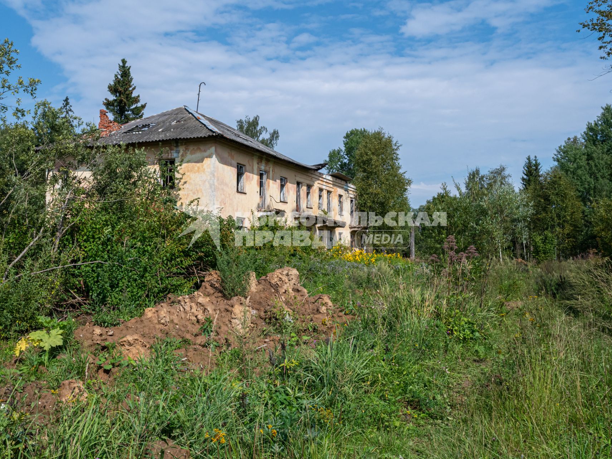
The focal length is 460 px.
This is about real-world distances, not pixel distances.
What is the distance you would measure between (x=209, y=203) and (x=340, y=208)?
52.6 ft

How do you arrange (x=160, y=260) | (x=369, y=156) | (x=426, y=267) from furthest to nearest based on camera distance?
(x=369, y=156), (x=426, y=267), (x=160, y=260)

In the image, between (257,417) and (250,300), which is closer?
(257,417)

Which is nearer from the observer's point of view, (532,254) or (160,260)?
(160,260)

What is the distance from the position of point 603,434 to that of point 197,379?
11.8 feet

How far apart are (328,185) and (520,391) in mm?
26795

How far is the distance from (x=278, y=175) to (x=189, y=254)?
1445cm

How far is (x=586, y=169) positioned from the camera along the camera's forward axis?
1676 inches

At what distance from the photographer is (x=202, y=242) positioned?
33.0 ft

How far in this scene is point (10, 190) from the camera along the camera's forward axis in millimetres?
8372

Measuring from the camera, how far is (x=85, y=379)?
480 cm

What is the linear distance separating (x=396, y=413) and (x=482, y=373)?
1.53 meters

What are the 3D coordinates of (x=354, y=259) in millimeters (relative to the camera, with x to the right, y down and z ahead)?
(1642, 1022, 15669)

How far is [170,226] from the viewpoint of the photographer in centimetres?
975

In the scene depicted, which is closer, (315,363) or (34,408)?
(34,408)

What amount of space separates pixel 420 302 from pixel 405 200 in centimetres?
3129

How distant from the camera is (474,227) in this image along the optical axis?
11.2m

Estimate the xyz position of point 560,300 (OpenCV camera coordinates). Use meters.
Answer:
(5.43, 1.51, 9.78)

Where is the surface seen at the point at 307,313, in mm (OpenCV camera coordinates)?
(27, 1238, 6793)

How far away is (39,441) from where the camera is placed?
3176mm

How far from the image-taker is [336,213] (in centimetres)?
3224

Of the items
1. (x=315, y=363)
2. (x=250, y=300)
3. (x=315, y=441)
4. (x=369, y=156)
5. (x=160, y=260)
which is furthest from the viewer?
(x=369, y=156)

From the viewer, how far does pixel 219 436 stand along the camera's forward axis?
3444 millimetres
